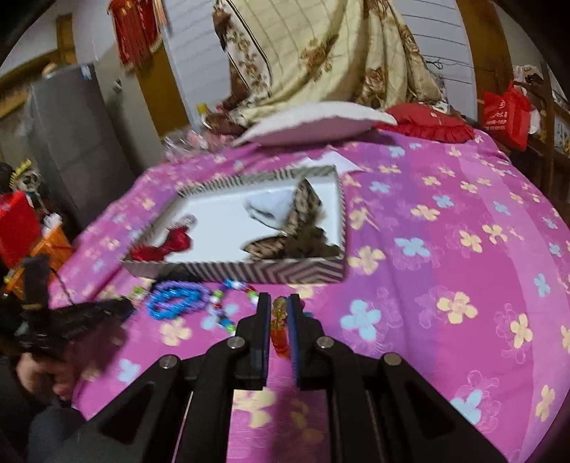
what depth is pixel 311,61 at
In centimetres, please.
69.6 centimetres
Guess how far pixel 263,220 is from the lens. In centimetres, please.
31.3 centimetres
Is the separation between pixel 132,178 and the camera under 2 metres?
yes
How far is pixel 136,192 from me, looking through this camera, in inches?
28.5 inches
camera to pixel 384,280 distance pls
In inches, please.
7.5 inches
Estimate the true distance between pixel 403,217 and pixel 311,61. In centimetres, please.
87.3 centimetres
